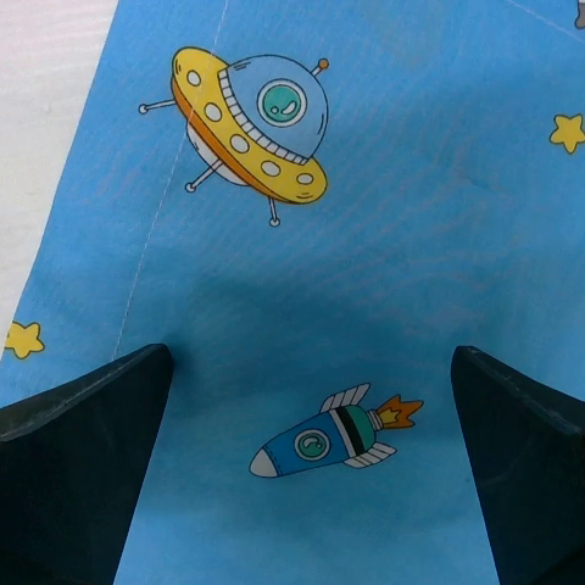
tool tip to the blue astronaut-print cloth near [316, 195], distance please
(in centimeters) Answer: 4.9 centimeters.
